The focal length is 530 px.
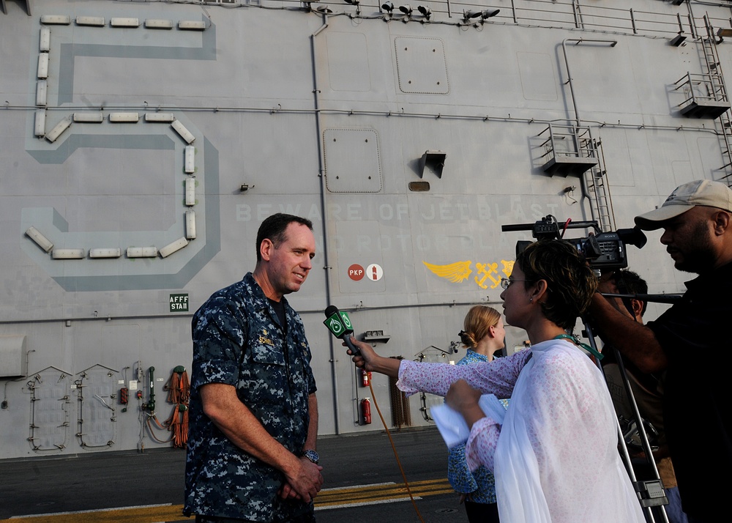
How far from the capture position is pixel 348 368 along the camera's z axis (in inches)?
493

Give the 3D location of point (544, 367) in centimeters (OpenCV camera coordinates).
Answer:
(57, 34, 169)

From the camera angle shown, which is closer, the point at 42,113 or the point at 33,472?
the point at 33,472

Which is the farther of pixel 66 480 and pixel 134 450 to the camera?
pixel 134 450

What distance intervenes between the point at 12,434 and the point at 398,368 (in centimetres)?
1165

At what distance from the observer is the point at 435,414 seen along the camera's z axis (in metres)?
1.88

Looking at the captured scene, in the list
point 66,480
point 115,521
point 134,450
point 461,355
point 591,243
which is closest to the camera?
point 591,243

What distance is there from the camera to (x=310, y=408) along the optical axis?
9.21 feet

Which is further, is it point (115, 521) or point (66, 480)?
point (66, 480)

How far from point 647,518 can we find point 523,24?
631 inches

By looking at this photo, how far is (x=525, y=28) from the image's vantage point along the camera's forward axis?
611 inches

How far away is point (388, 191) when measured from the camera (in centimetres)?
1365

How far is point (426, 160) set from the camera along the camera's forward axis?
13672 mm

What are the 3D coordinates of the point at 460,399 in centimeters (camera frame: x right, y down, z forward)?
(32, 48, 181)

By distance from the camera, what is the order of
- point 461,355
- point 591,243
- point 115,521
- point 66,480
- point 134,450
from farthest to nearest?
point 461,355 → point 134,450 → point 66,480 → point 115,521 → point 591,243

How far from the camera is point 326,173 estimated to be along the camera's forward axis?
529 inches

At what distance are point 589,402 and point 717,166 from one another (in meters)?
17.7

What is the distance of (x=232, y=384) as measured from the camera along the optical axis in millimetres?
2215

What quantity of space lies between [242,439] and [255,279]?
83 centimetres

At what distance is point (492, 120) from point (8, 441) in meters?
13.9

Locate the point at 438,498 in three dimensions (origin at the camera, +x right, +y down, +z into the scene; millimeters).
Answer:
(786, 2581, 5738)

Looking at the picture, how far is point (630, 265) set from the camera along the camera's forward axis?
47.6 ft

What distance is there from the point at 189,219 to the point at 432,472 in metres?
8.25
